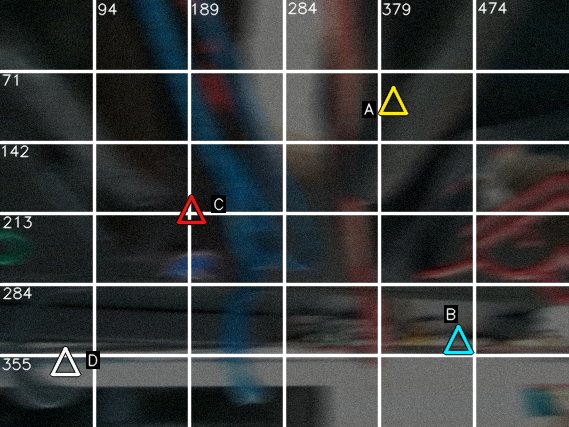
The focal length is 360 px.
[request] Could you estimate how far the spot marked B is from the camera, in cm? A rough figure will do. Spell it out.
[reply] one hundred nineteen centimetres
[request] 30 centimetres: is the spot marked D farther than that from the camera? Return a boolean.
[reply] false
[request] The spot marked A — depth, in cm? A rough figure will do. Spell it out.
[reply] six centimetres
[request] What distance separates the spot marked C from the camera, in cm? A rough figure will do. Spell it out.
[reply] twenty-seven centimetres
